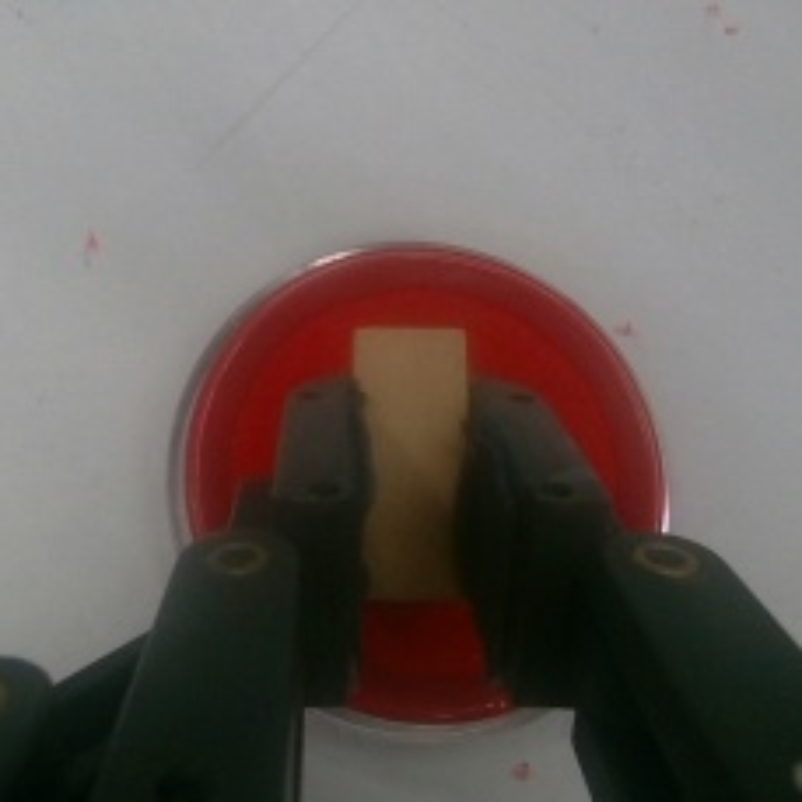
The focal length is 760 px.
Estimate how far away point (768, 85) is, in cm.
16.5
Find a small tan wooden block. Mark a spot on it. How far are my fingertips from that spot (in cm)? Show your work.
Where the fingertips would meet: at (405, 464), depth ≈ 11.2 cm
Small tan wooden block: at (411, 376), depth ≈ 9.8 cm
Ahead = object depth - fingertip depth = 9.8 - 11.2 = -1.4 cm
Right of the fingertips ≈ 0.0 cm
Down from the fingertips ≈ -1.2 cm
Distance = √(ahead² + right² + down²) = √((-1.4)² + 0.0² + (-1.2)²) = 1.8 cm
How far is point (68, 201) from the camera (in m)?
0.141
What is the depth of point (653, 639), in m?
0.061
